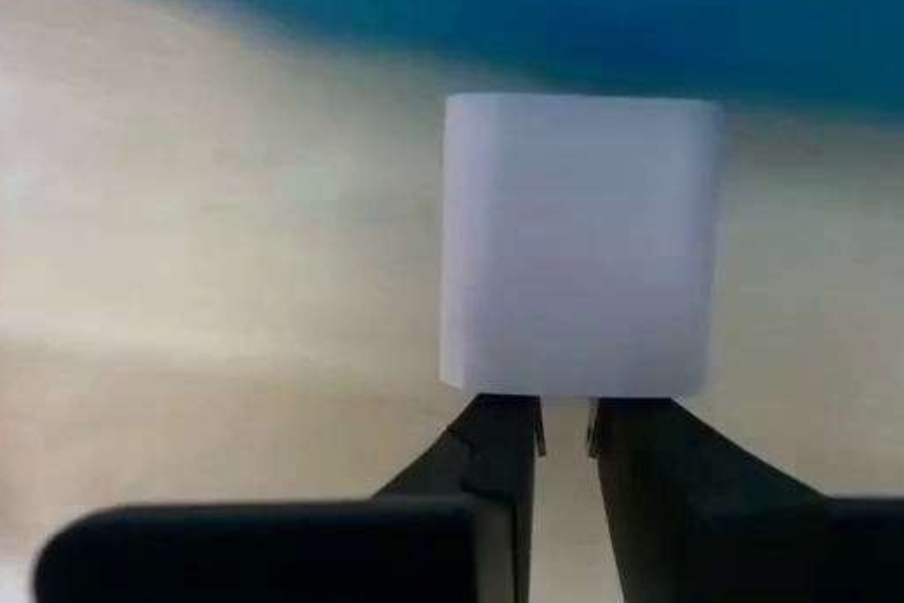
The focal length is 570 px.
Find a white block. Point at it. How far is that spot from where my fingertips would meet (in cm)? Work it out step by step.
Where the fingertips would meet: pixel (570, 383), depth ≈ 10.9 cm
White block: pixel (578, 171), depth ≈ 8.1 cm
Ahead = object depth - fingertip depth = 8.1 - 10.9 = -2.8 cm
Right of the fingertips ≈ -0.2 cm
Down from the fingertips ≈ -3.5 cm
Straight-line distance = sqrt(ahead^2 + right^2 + down^2) = sqrt((-2.8)^2 + (-0.2)^2 + (-3.5)^2) = 4.5 cm
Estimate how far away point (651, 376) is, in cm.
8.3
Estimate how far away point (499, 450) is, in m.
0.07
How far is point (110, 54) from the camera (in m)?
0.11
